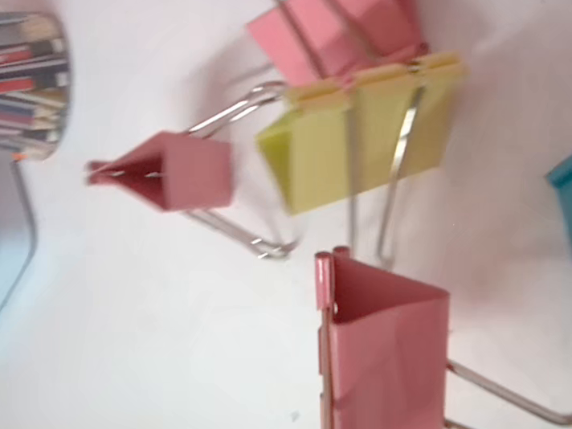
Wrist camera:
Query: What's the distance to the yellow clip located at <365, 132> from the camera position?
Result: approximately 14cm
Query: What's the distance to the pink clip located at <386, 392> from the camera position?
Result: approximately 10cm
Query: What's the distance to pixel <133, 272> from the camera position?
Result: approximately 28cm
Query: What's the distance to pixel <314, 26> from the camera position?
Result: approximately 17cm
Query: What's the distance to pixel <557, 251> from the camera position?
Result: approximately 13cm
